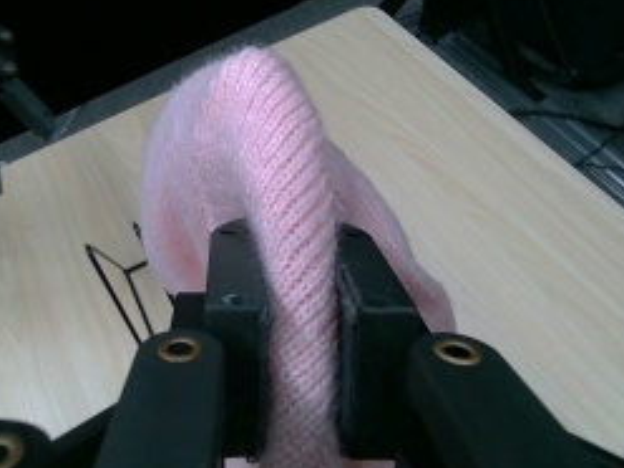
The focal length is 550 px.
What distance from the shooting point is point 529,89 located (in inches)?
60.65

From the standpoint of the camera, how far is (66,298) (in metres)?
0.479

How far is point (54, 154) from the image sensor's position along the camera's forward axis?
570 millimetres

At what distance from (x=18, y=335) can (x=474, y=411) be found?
49.0 centimetres

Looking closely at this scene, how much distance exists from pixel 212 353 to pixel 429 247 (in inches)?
18.06

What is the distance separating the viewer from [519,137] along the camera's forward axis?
581 millimetres

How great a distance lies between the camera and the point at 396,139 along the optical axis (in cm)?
58.1

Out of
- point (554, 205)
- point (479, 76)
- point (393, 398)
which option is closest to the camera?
point (393, 398)

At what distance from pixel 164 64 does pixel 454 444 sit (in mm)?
1426

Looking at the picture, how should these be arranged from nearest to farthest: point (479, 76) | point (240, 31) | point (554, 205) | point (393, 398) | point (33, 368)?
1. point (393, 398)
2. point (33, 368)
3. point (554, 205)
4. point (240, 31)
5. point (479, 76)

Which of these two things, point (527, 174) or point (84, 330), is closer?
point (84, 330)

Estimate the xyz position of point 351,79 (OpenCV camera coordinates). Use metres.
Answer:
(0.042, -0.176, 0.631)

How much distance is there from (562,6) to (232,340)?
5.298 feet

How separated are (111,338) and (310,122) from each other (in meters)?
0.421

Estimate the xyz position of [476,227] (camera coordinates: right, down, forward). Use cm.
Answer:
(14.7, -0.6, 52.4)

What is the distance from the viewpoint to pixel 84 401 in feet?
1.412

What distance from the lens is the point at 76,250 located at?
506 mm

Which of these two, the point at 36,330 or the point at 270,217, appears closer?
the point at 270,217

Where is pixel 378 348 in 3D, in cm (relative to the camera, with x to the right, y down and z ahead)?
(0.9, 1.6, 7.7)

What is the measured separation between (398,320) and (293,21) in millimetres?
1696

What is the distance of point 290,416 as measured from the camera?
8.1 cm

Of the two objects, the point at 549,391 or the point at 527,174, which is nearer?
the point at 549,391

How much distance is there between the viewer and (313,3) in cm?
173.9
